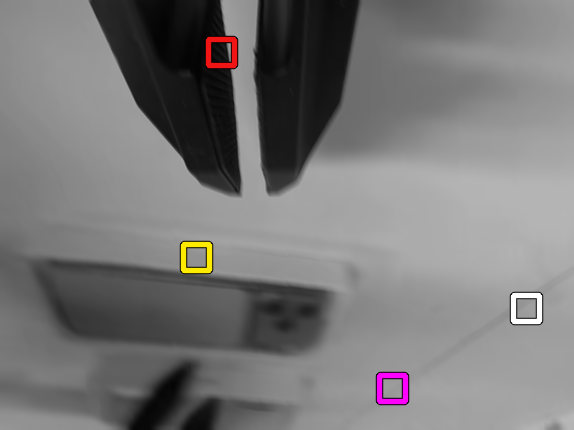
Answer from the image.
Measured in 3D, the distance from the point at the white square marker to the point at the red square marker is 25.5 cm.
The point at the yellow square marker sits 18.8 cm from the camera.
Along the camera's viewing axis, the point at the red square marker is 7.1 cm out.
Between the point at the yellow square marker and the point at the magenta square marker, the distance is 23.6 cm.
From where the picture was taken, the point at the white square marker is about 23.2 cm away.
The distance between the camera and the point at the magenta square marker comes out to 31.8 cm.
